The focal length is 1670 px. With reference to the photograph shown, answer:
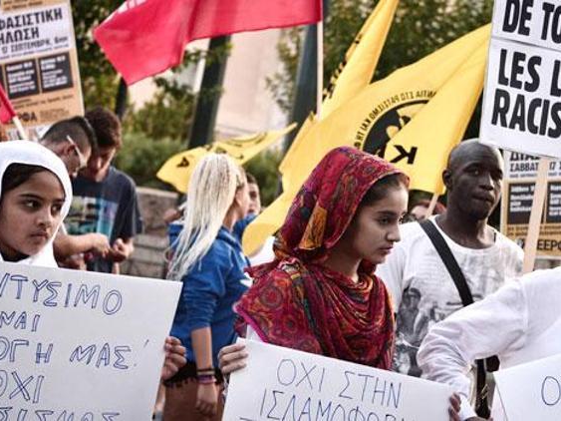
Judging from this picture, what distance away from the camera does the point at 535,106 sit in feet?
21.3

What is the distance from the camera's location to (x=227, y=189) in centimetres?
821

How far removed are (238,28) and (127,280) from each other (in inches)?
150

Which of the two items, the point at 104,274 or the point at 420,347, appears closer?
the point at 104,274

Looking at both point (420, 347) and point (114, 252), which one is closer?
point (420, 347)

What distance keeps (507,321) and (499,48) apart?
145cm

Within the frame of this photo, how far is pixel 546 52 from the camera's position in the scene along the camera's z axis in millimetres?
6563

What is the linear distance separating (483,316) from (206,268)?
280cm

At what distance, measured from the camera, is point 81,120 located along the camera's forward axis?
816 cm

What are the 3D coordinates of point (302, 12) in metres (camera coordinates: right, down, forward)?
(0.11, -1.03, 8.69)

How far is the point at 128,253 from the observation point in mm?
8705

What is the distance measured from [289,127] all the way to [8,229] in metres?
6.92

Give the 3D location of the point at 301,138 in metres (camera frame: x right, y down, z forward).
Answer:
(0.12, -0.40, 9.26)

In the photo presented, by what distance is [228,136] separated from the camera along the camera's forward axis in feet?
98.9

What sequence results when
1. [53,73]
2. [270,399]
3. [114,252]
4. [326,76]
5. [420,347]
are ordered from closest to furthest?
[270,399], [420,347], [114,252], [53,73], [326,76]

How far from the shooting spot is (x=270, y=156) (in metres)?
21.4

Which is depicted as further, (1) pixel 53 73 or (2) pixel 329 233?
(1) pixel 53 73

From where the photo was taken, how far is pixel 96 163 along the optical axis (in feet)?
28.6

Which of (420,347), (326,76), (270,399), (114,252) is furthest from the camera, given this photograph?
(326,76)

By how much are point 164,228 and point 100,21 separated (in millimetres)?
2627

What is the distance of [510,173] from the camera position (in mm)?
9619

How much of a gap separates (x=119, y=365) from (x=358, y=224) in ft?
2.96

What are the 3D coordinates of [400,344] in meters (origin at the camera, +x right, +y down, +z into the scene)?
(0.46, 0.52, 6.48)
